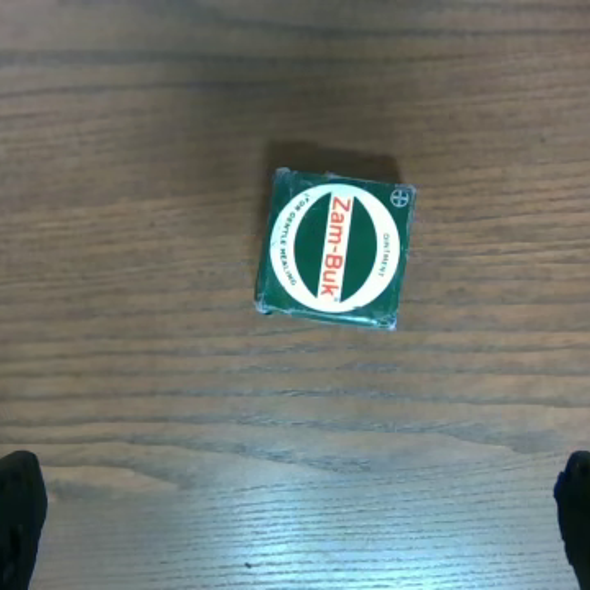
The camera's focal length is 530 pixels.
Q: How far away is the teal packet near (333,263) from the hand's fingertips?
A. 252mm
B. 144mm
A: B.
